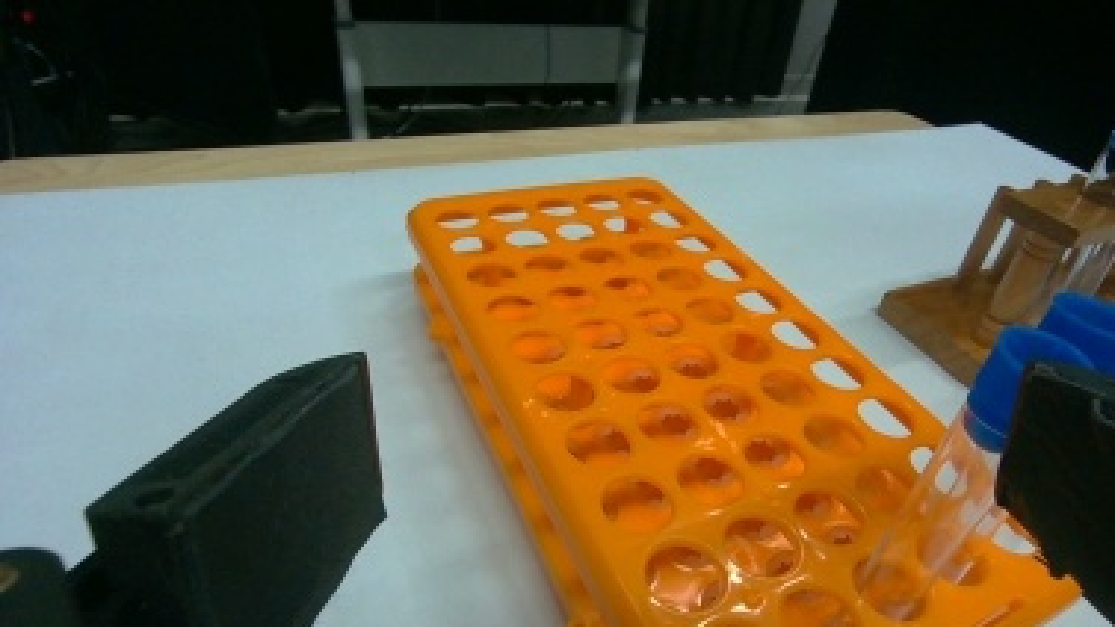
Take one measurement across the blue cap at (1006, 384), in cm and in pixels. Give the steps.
True size ≈ 2.1 cm
Endpoints: (968, 420), (1057, 337)
Size in pixels = √((1057 − 968)² + (420 − 337)²) = 122 px
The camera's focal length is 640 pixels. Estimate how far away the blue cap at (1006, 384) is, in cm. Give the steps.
Distance = focal length × true size ÷ size in pixels = 640 × 2.1 ÷ 122 = 11.0 cm
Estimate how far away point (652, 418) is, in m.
0.192
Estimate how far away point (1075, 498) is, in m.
0.075
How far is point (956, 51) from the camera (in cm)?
123.4
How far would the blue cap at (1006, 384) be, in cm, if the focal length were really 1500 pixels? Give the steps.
Distance = focal length × true size ÷ size in pixels = 1500 × 2.1 ÷ 122 = 25.8 cm
